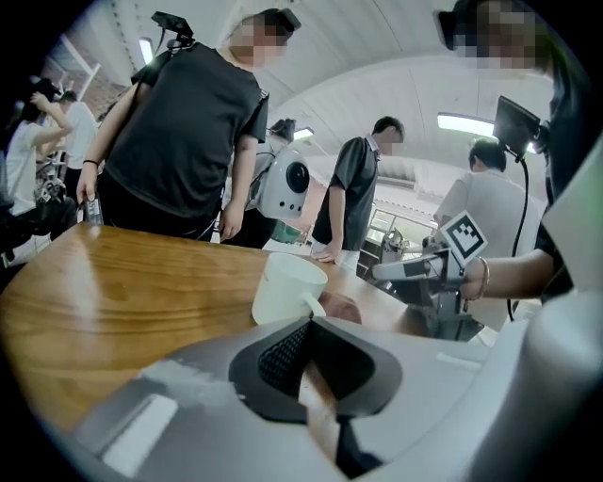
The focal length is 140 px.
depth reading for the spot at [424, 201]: 2.70 m
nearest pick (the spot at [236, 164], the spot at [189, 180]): The spot at [189, 180]
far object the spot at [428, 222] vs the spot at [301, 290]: The spot at [428, 222]
